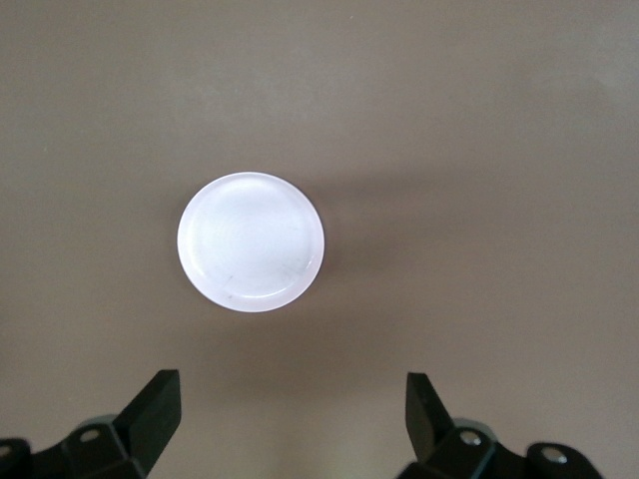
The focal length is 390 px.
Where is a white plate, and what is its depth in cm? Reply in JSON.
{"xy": [250, 232], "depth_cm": 50.5}
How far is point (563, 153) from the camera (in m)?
0.509
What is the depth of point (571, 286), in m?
0.551
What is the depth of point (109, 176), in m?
0.476
